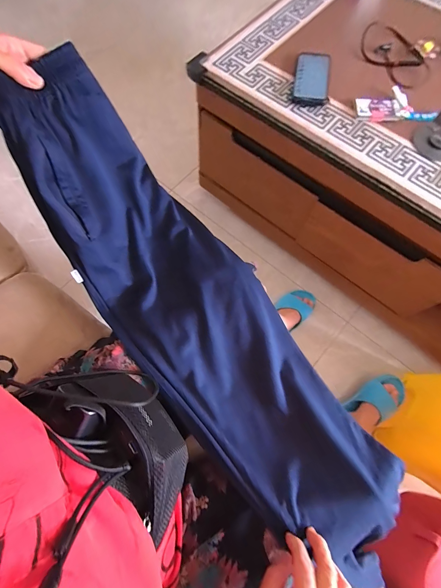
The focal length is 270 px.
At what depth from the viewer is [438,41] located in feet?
2.417

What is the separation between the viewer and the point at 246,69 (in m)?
0.718

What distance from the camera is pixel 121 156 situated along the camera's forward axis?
0.437m

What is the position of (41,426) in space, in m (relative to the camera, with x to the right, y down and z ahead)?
(-0.153, 0.114, 0.209)

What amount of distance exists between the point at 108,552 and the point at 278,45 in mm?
1004

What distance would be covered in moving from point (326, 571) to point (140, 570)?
0.200 m

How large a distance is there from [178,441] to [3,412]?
0.202 metres

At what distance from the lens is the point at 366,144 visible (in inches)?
25.28

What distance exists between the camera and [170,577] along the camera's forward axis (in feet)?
0.903

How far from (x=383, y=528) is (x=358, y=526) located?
3.4 cm

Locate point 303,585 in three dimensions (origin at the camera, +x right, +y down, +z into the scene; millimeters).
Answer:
(82, 292, 251)

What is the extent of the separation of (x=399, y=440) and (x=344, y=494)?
0.500 m

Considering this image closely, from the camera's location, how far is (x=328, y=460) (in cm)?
37.7

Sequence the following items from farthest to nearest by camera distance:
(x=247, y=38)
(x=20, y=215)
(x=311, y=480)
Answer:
(x=20, y=215) → (x=247, y=38) → (x=311, y=480)

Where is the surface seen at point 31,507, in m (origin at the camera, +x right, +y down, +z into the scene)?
(-0.129, 0.146, 0.160)

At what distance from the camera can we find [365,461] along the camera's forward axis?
0.377 metres

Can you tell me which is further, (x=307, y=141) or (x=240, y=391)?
(x=307, y=141)

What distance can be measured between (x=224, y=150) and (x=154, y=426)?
810 millimetres

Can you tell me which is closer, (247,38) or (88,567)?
(88,567)

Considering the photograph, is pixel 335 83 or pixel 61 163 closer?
pixel 61 163

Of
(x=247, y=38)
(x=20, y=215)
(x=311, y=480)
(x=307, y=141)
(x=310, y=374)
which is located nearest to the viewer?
(x=311, y=480)

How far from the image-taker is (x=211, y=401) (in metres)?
0.399

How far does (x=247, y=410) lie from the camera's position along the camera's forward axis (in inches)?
15.97
